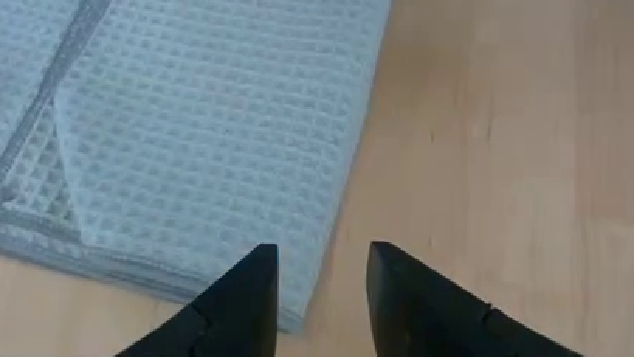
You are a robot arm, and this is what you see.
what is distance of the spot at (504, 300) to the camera about 19.7 centimeters
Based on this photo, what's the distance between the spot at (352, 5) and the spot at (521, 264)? about 13.8 centimeters
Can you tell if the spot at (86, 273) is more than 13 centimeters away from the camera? yep
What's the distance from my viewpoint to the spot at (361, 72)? about 22.9 centimeters
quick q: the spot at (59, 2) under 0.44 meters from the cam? yep
